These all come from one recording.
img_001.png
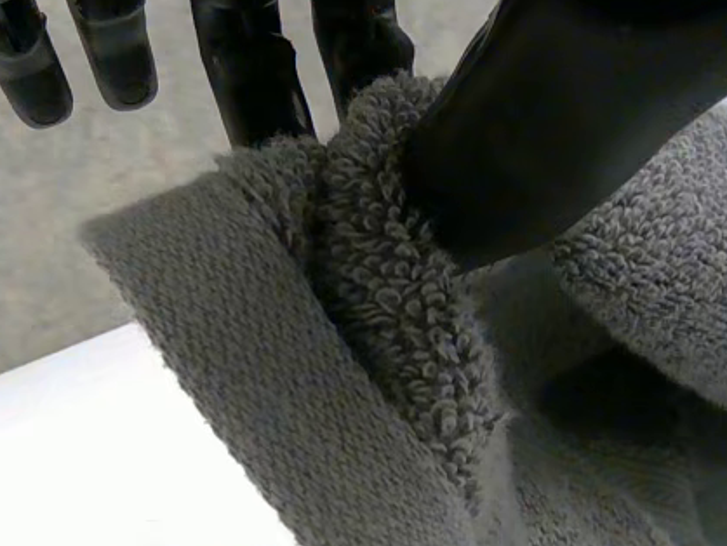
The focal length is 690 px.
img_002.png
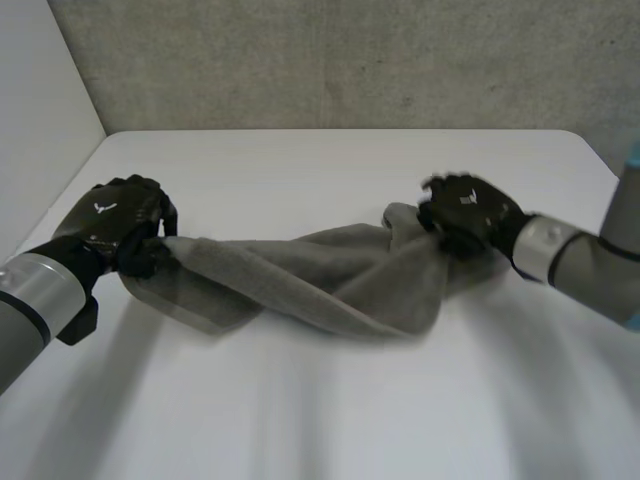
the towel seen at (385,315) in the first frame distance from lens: 95 mm
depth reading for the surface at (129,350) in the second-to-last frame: 627 mm
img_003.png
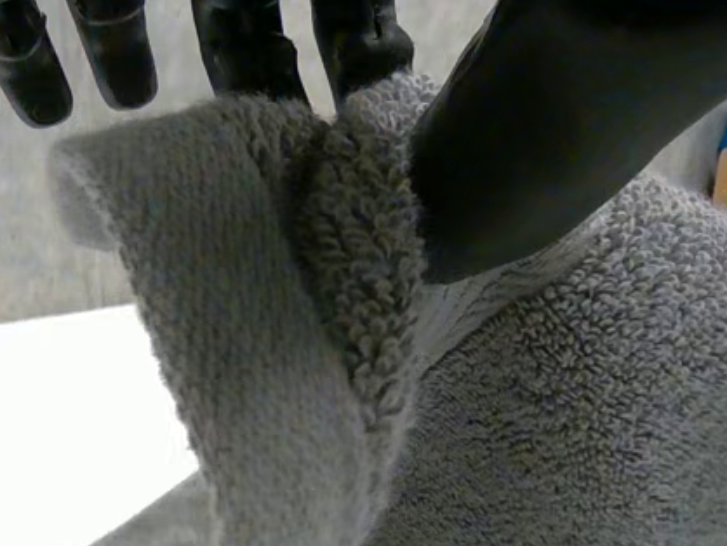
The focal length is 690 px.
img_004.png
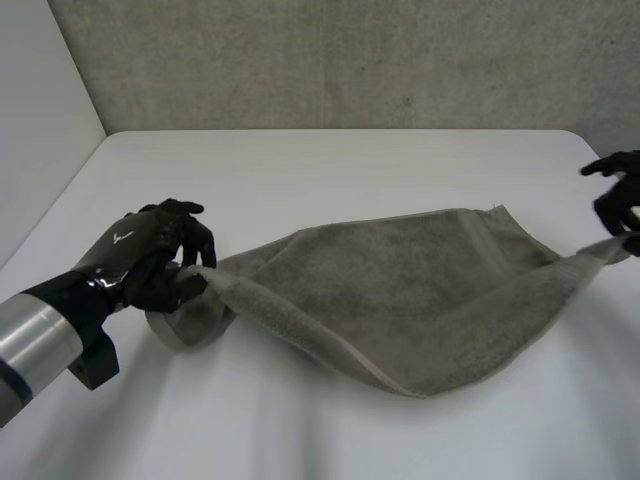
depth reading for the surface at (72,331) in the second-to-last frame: 673 mm
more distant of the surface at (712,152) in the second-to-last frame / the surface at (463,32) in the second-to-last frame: the surface at (712,152) in the second-to-last frame
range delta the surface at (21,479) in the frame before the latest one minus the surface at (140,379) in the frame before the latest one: -150 mm
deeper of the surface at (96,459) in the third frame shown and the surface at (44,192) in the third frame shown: the surface at (44,192) in the third frame shown
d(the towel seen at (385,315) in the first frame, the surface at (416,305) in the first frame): 5 mm
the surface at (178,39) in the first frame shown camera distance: 675 mm
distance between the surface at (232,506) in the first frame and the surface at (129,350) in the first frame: 300 mm
